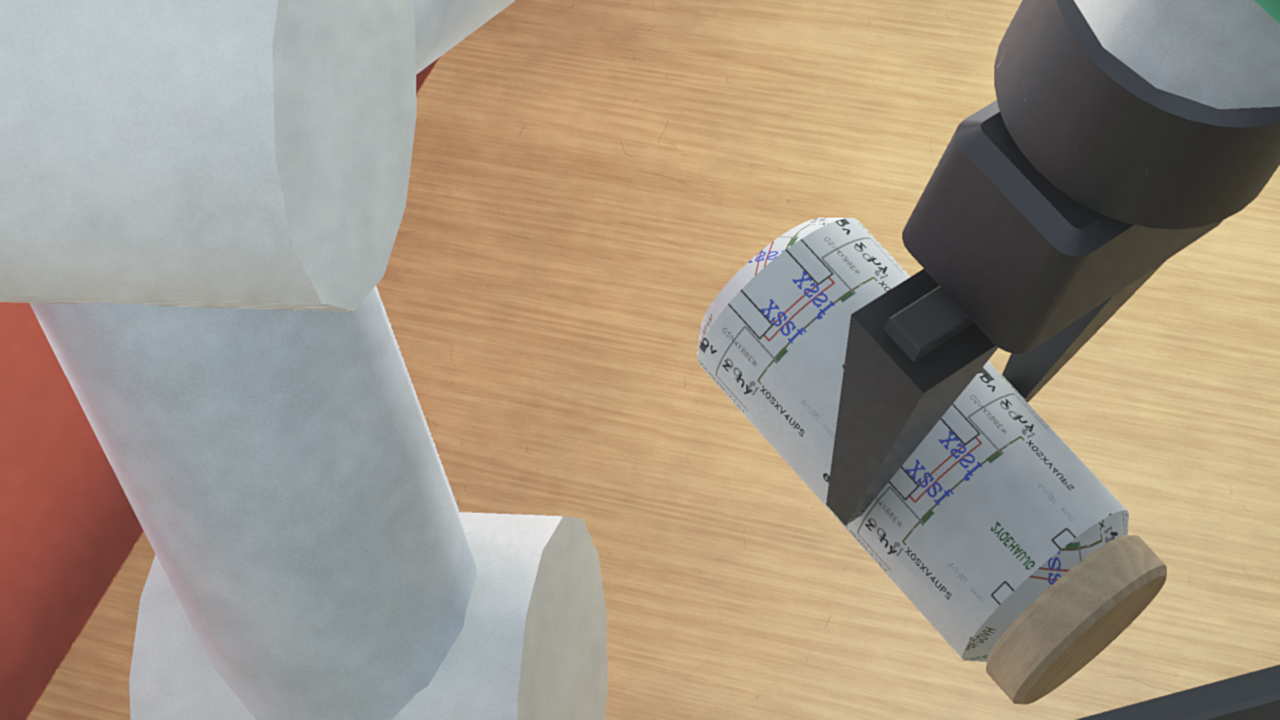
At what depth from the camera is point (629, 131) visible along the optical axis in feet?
4.631

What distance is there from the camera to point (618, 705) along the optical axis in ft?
3.942

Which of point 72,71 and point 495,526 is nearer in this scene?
point 72,71

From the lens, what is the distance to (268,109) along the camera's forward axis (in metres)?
0.730

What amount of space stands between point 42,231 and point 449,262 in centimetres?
61.9

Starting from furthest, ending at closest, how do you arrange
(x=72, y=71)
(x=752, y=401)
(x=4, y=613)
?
(x=4, y=613) → (x=752, y=401) → (x=72, y=71)

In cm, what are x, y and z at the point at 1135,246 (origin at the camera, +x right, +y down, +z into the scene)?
(11.9, -2.7, 80.6)

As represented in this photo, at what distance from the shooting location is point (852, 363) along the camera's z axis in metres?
0.839

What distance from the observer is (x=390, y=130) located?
0.811m

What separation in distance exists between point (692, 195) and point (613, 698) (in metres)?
0.259

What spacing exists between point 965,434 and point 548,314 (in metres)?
0.460

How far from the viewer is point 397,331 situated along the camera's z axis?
1.350m

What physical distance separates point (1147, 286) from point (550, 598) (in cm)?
41.2

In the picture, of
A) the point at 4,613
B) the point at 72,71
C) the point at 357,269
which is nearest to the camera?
the point at 72,71

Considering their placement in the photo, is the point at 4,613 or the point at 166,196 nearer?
the point at 166,196

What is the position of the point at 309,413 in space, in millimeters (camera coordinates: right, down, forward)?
(-83, 13, 844)

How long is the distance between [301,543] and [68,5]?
190 mm

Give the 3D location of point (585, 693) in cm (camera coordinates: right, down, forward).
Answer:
(-1.7, 10.1, 101.7)

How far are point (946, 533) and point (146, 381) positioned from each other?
22.1cm

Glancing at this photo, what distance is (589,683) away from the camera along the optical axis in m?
1.022

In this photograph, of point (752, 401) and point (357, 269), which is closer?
point (357, 269)

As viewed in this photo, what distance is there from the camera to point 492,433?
4.275 ft

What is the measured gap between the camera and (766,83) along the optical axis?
141.9 centimetres
